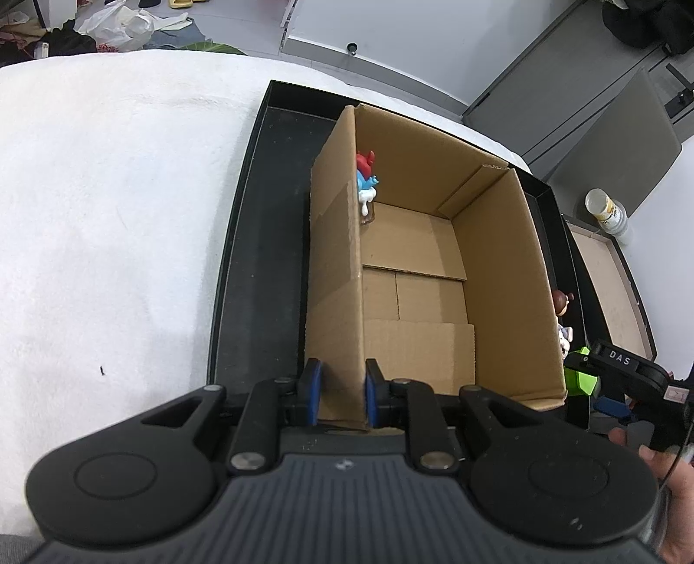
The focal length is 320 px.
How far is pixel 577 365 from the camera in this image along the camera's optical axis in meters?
0.25

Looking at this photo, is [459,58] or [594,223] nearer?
[594,223]

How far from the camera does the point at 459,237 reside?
0.30 metres

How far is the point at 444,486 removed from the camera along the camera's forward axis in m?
0.05

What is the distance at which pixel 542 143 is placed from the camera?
3.107 ft

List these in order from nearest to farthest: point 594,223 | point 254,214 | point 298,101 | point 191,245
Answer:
point 191,245 < point 254,214 < point 298,101 < point 594,223

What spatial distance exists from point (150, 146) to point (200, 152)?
0.163 feet

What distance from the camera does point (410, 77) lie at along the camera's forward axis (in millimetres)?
1188

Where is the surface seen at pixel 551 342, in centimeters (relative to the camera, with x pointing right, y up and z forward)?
(14.3, -3.6, 18.6)

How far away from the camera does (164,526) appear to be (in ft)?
0.12

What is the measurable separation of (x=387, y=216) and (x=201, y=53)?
0.999ft

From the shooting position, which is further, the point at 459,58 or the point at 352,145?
the point at 459,58

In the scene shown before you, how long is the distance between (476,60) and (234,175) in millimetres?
1393

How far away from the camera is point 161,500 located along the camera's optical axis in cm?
4.3

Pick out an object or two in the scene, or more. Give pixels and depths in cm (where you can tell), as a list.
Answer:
- red cap (364,164)
- cardboard box (499,269): 24.7 cm

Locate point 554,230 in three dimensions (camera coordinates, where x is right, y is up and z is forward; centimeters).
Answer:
(30.7, 8.7, 39.1)

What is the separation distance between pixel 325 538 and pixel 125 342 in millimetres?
200

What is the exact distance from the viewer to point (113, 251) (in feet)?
0.64
